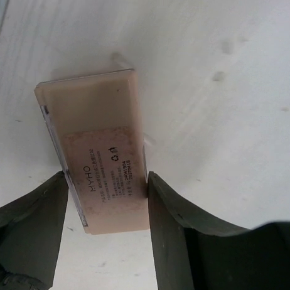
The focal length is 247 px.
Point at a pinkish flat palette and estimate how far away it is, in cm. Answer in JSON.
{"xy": [93, 121], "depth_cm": 12.3}
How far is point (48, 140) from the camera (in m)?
0.144
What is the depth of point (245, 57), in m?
0.124
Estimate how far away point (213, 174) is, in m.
0.167
